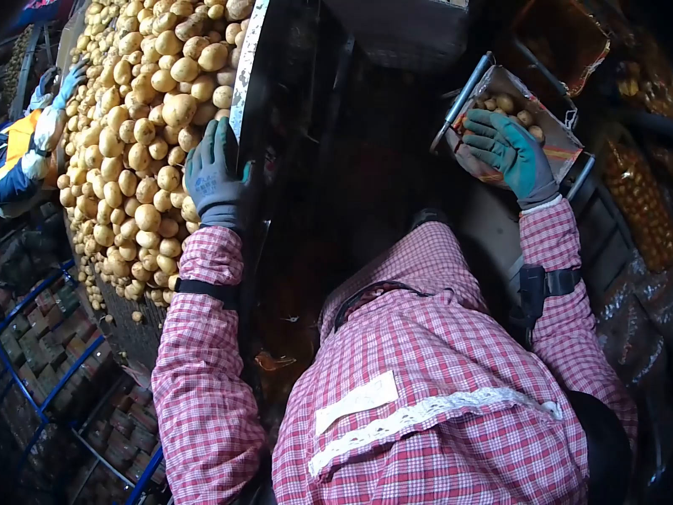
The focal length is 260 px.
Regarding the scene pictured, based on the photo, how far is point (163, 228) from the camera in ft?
1.442

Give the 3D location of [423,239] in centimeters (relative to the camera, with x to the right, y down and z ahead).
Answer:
(22.3, -3.5, 64.1)

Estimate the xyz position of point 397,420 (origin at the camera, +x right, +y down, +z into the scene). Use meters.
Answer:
(0.035, 0.093, 0.119)

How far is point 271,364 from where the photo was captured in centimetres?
99.5

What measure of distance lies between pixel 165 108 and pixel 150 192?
171 mm

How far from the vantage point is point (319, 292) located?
3.615 ft

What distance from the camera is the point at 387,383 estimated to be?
151mm

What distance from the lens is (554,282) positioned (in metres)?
0.257

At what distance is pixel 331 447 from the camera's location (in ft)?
0.411

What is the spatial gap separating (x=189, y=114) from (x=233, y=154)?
0.107m

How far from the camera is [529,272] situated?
268mm

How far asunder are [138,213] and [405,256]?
2.017 feet

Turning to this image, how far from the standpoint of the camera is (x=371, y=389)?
154 mm

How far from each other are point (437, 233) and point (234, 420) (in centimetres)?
59.9

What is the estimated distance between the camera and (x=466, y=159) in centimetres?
55.3

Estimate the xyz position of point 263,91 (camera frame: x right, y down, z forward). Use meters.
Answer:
(-0.120, -0.270, 0.361)

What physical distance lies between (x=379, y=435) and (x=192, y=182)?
1.293 feet
